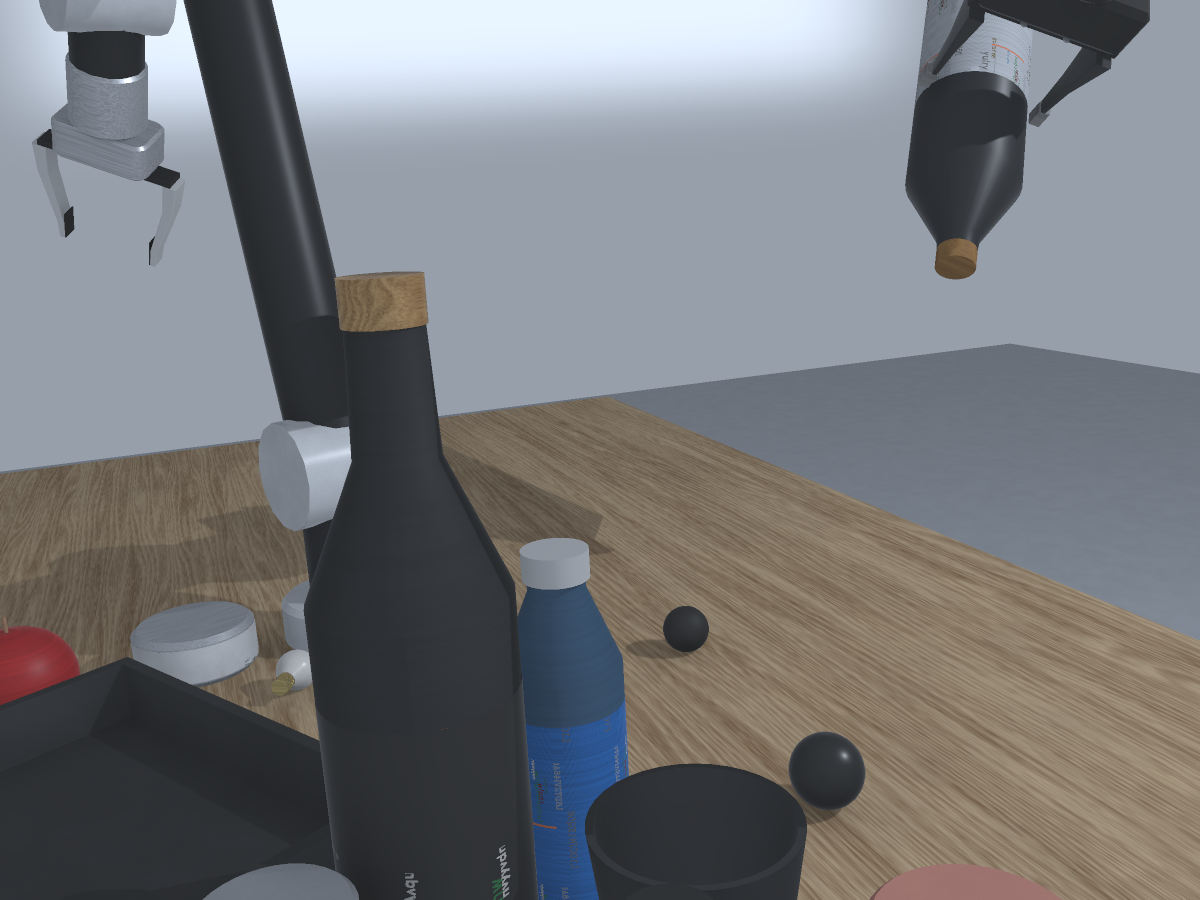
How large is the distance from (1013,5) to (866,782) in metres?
0.55

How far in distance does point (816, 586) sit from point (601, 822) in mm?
500

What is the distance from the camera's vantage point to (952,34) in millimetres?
821

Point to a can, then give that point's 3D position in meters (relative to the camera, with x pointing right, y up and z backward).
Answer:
(198, 641), at (-0.278, -0.133, -0.753)

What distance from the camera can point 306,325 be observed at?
777 mm

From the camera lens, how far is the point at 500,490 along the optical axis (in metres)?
1.22

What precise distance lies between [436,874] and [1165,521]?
3.23 metres

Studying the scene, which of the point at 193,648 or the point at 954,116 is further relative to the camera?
the point at 954,116

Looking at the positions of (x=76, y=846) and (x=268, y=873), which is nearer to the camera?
(x=268, y=873)

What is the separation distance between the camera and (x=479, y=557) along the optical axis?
37.9 centimetres

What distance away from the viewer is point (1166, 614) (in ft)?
8.21

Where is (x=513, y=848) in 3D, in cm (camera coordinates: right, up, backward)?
(-3.2, -14.6, -39.8)

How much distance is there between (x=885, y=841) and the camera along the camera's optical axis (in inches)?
21.47

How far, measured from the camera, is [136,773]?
643mm

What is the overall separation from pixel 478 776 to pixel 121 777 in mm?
361

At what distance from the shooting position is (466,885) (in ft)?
1.26

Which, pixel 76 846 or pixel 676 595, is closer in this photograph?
pixel 76 846

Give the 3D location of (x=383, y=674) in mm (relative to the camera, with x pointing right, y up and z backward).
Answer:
(-72, -75, -363)
